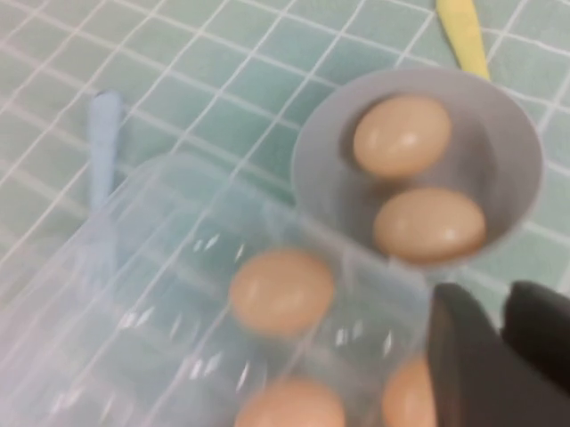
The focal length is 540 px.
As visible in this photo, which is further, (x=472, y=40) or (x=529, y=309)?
(x=472, y=40)

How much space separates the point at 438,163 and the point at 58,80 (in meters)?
0.248

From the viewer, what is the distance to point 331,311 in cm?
25.8

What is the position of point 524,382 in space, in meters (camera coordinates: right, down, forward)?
(0.033, 0.022, 0.073)

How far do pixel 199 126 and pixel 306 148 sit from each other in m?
0.081

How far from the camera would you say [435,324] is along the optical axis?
109mm

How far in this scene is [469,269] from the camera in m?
0.258

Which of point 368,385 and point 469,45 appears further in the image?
point 469,45

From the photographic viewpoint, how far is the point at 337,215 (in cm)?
27.2

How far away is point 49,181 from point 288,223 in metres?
0.149

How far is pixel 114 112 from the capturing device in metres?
0.328

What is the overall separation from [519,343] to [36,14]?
0.397m

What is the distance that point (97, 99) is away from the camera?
1.098ft

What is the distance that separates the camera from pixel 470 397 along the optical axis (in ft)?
0.226

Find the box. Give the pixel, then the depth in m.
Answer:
(134,294), 0.282 m

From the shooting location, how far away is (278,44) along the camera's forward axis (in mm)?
332

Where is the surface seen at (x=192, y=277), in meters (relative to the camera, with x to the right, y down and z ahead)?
(-0.044, 0.030, 0.280)

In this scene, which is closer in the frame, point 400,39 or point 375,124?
point 375,124
